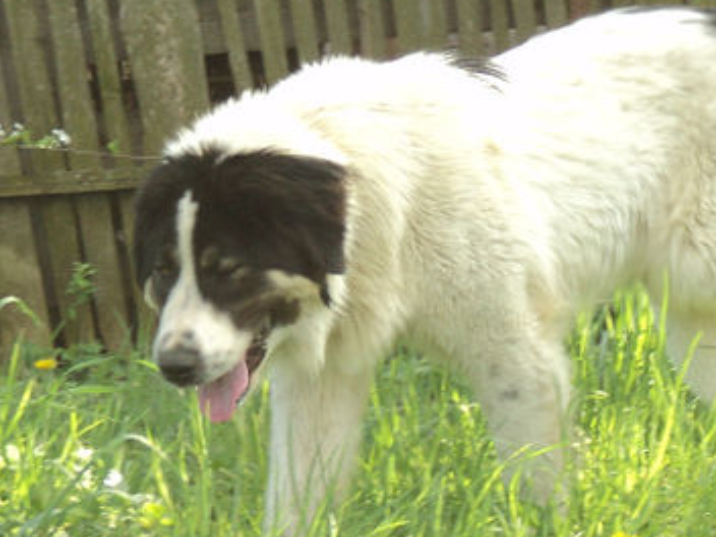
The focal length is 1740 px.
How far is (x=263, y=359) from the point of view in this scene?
3.97 meters

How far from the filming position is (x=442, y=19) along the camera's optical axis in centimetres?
621

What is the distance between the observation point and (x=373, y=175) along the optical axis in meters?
3.99

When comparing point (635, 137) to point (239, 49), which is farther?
point (239, 49)

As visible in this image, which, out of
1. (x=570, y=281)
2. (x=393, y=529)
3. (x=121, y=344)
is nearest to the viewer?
(x=393, y=529)

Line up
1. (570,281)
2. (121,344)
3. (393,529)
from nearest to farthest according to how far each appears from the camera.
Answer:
1. (393,529)
2. (570,281)
3. (121,344)

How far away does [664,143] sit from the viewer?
4.49 meters

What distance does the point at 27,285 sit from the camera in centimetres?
623

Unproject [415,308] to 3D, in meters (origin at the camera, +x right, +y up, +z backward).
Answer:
(0.14, -0.09, -4.04)

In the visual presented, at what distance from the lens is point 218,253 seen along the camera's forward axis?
12.5 ft

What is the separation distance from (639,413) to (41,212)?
9.39 feet

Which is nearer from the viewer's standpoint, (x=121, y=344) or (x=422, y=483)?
(x=422, y=483)

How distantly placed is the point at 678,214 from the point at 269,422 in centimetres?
119

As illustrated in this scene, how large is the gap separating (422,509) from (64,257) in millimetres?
2958

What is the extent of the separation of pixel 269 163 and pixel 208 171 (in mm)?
138

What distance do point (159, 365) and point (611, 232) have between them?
1.30 metres

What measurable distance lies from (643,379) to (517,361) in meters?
0.56

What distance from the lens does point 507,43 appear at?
6.25 m

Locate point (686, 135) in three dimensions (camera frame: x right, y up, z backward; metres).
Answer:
(0.86, 0.35, -4.52)

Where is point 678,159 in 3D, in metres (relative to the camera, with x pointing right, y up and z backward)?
(0.84, 0.29, -4.52)

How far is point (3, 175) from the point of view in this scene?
242 inches

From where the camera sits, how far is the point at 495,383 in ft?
13.0

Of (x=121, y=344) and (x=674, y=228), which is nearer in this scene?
(x=674, y=228)
